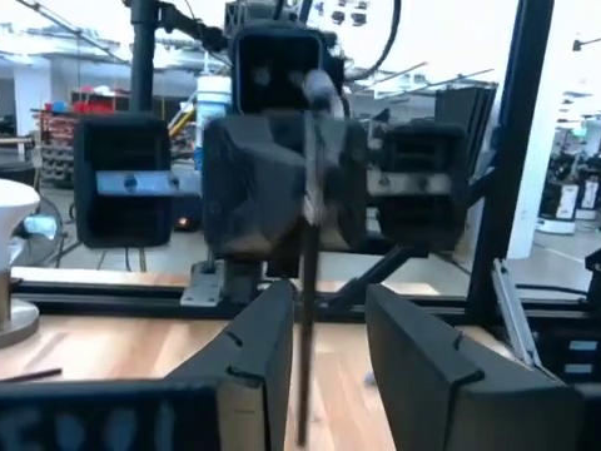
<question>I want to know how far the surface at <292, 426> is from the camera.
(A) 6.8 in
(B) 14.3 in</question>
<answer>(B)</answer>
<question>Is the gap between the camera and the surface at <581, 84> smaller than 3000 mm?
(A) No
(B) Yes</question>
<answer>(A)</answer>
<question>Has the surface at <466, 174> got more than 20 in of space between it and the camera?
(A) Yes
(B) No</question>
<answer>(B)</answer>
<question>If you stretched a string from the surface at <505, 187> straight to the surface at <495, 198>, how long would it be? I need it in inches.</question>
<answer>0.8 in</answer>
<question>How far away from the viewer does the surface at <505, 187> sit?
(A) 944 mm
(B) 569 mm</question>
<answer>(B)</answer>
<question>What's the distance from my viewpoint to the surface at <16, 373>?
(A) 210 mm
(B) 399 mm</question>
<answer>(B)</answer>
